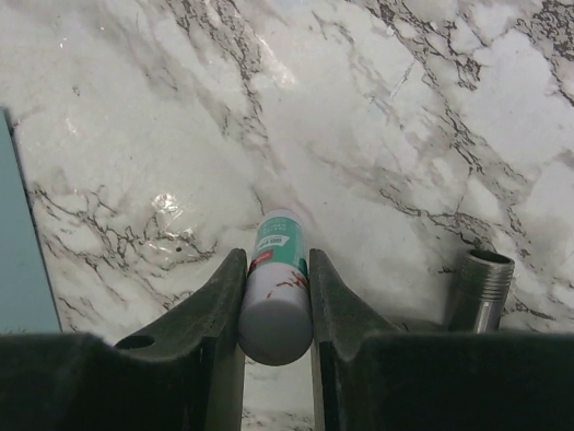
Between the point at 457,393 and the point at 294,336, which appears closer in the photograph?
the point at 457,393

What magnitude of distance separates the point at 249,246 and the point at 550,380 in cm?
16.2

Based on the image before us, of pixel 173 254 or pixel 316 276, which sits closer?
pixel 316 276

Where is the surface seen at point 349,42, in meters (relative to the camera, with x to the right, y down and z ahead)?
(0.025, -0.069, 0.169)

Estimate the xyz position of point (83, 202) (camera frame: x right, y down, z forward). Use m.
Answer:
(-0.086, -0.005, 0.183)

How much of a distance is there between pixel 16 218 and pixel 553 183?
0.232 m

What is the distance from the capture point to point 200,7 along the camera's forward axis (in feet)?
0.543

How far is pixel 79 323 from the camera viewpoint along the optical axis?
19.6cm

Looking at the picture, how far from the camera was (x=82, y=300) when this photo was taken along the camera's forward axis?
19.3cm

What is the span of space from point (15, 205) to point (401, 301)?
172 mm

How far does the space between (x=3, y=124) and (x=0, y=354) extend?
0.572ft

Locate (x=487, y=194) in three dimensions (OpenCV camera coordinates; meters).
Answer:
(0.087, -0.009, 0.184)

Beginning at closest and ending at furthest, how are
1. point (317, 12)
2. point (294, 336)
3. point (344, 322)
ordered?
point (344, 322), point (294, 336), point (317, 12)

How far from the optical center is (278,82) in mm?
172

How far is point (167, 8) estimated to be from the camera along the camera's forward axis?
0.543 ft

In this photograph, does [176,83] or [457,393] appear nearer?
[457,393]

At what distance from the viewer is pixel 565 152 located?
0.590ft

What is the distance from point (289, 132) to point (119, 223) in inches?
3.23

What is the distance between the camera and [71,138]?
17.7 centimetres

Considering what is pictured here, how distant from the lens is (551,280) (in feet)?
0.635

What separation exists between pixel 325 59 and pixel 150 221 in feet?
0.327

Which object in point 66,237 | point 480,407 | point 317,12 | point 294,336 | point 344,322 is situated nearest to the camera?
point 480,407

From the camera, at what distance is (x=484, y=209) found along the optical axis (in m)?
0.185
